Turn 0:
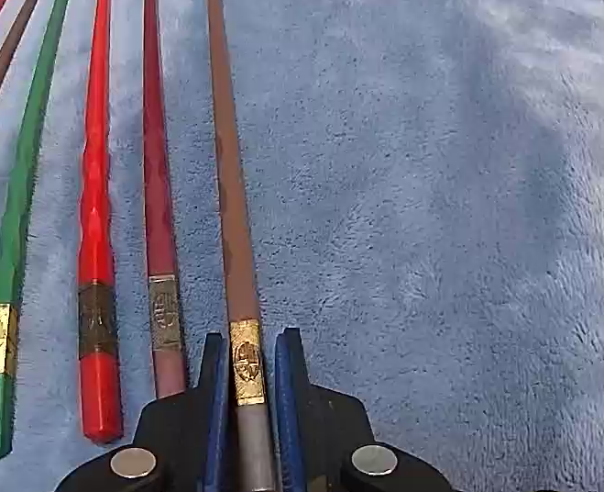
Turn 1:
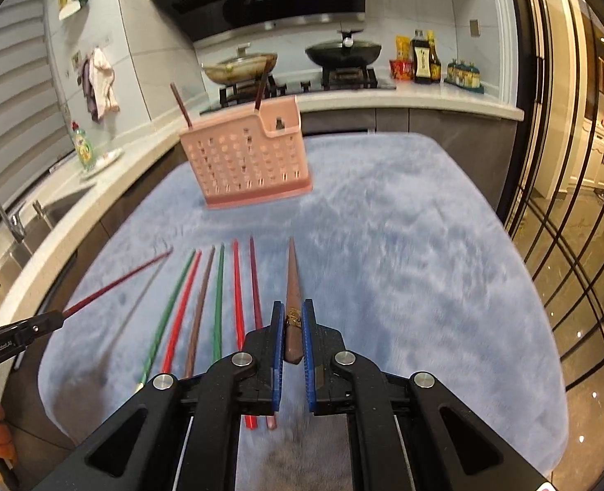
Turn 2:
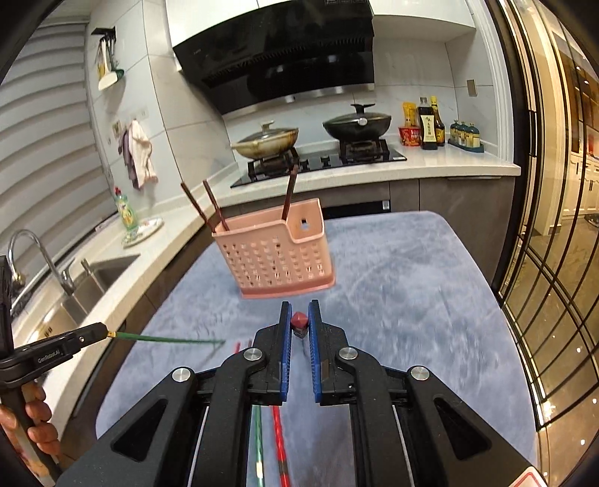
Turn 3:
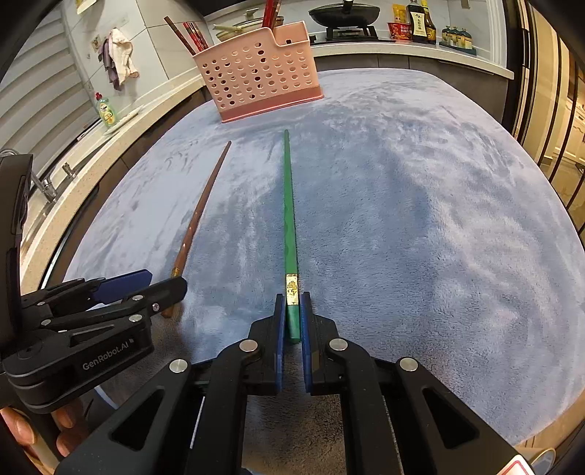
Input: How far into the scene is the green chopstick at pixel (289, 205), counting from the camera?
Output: 16.9 centimeters.
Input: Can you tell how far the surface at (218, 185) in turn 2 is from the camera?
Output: 111.2 centimeters.
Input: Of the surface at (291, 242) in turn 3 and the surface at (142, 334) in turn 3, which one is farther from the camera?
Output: The surface at (291, 242) in turn 3.
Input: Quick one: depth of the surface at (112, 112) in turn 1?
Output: 72.9 centimeters.
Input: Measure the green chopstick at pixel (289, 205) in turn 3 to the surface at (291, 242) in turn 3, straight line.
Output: 3.7 centimeters.
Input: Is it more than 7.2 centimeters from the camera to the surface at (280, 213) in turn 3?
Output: Yes.
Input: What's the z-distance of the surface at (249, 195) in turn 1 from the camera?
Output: 40.2 centimeters.
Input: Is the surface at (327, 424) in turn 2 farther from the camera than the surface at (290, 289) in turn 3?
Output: Yes.
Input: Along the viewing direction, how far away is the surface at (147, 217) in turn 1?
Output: 45.4 centimeters.
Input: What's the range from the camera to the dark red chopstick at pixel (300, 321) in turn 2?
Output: 11.8 centimeters.
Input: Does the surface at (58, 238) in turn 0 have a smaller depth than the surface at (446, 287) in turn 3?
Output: No.
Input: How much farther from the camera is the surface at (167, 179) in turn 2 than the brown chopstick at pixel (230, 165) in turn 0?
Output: 72.0 centimeters.
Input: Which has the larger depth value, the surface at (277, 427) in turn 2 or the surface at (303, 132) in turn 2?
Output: The surface at (303, 132) in turn 2.
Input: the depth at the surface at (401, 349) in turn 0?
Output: 12.4 centimeters.
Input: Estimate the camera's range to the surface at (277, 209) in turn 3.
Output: 17.7 centimeters.
